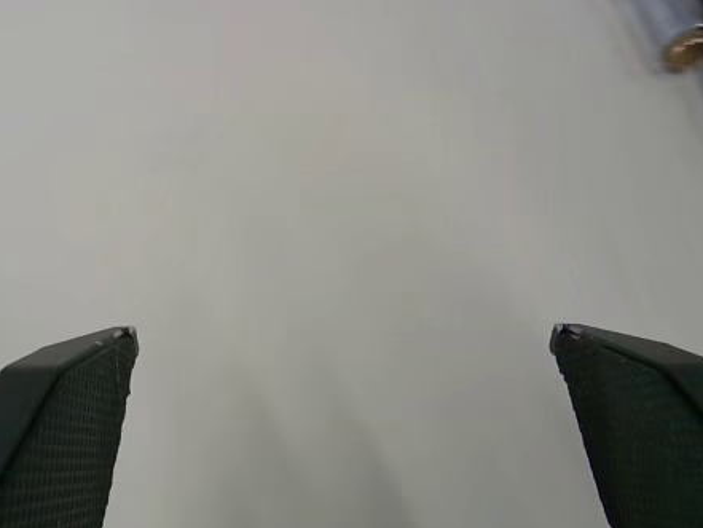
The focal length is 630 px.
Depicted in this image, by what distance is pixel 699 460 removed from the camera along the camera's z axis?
68mm

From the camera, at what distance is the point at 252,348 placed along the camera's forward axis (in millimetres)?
150

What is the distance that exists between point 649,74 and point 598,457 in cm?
15.9

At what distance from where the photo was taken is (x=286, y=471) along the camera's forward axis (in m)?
0.136

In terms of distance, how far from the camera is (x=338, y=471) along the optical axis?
13.7 cm

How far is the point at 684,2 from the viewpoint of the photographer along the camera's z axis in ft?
0.745

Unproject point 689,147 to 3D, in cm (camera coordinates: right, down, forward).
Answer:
(9.9, -3.4, 19.4)

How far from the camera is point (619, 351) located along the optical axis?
8.6 centimetres

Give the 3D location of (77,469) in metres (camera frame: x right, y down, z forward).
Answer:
(-0.033, 0.025, 0.073)

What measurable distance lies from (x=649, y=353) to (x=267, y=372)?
0.088 m

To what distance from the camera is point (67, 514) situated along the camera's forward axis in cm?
6.9

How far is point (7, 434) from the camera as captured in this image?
60mm

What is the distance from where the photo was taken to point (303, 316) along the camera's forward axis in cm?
15.6

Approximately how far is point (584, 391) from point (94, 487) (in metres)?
0.071

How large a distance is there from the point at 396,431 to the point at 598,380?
61 mm

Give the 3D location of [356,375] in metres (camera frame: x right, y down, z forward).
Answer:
(0.001, 0.027, 0.149)
